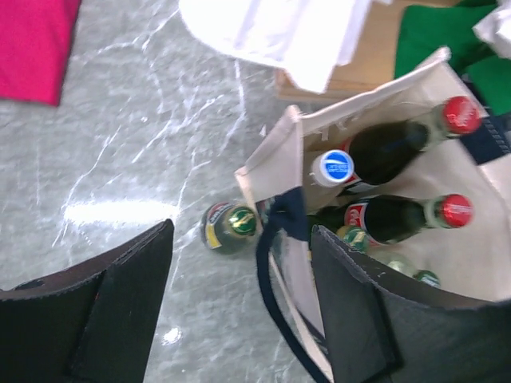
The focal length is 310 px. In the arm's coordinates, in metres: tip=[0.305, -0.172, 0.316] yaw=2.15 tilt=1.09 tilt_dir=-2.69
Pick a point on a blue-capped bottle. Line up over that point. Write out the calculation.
Blue-capped bottle: pixel (327, 169)
Where the gripper would land: (200, 245)
Offset right in the image ≈ 0.092 m
Offset up in the image ≈ 0.063 m
Image right, in the arm's axes = (cos(yaw), sin(yaw)) = (cos(2.15), sin(2.15)) = (-0.547, 0.837)
Image up, in the arm's axes = (-sin(yaw), cos(yaw)) = (-0.837, -0.547)
Move = offset right · image right + offset up · image up = 0.092 · (-0.547, 0.837) + 0.063 · (-0.837, -0.547) = (-0.103, 0.043) m
Target = tip + move = (0.305, -0.172) + (-0.103, 0.043) = (0.202, -0.129) m
Distance to move = √((-0.103)² + 0.043²) = 0.112 m
Lined up before the move (within 0.02 m)? 0.112 ≥ 0.02, so no
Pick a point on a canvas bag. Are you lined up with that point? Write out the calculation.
Canvas bag: pixel (445, 169)
Where the gripper would land: (200, 245)
Offset right in the image ≈ 0.215 m
Offset up in the image ≈ 0.071 m
Image right, in the arm's axes = (cos(yaw), sin(yaw)) = (cos(2.15), sin(2.15)) = (-0.547, 0.837)
Image up, in the arm's axes = (-sin(yaw), cos(yaw)) = (-0.837, -0.547)
Move = offset right · image right + offset up · image up = 0.215 · (-0.547, 0.837) + 0.071 · (-0.837, -0.547) = (-0.177, 0.141) m
Target = tip + move = (0.305, -0.172) + (-0.177, 0.141) = (0.128, -0.031) m
Distance to move = √((-0.177)² + 0.141²) = 0.226 m
Lined up (within 0.02 m)? 0.226 ≥ 0.02, so no
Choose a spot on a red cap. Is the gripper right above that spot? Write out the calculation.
Red cap: pixel (461, 116)
Where the gripper would land: (200, 245)
Offset right in the image ≈ 0.156 m
Offset up in the image ≈ 0.085 m
Image right, in the arm's axes = (cos(yaw), sin(yaw)) = (cos(2.15), sin(2.15)) = (-0.547, 0.837)
Image up, in the arm's axes = (-sin(yaw), cos(yaw)) = (-0.837, -0.547)
Move = offset right · image right + offset up · image up = 0.156 · (-0.547, 0.837) + 0.085 · (-0.837, -0.547) = (-0.156, 0.084) m
Target = tip + move = (0.305, -0.172) + (-0.156, 0.084) = (0.149, -0.088) m
Distance to move = √((-0.156)² + 0.084²) = 0.177 m
Lined up (within 0.02 m)? 0.177 ≥ 0.02, so no
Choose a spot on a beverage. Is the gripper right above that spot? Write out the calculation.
Beverage: pixel (384, 148)
Where the gripper would land: (200, 245)
Offset right in the image ≈ 0.145 m
Offset up in the image ≈ 0.084 m
Image right, in the arm's axes = (cos(yaw), sin(yaw)) = (cos(2.15), sin(2.15)) = (-0.547, 0.837)
Image up, in the arm's axes = (-sin(yaw), cos(yaw)) = (-0.837, -0.547)
Move = offset right · image right + offset up · image up = 0.145 · (-0.547, 0.837) + 0.084 · (-0.837, -0.547) = (-0.150, 0.075) m
Target = tip + move = (0.305, -0.172) + (-0.150, 0.075) = (0.155, -0.097) m
Distance to move = √((-0.150)² + 0.075²) = 0.168 m
Lined up (within 0.02 m)? 0.168 ≥ 0.02, so no
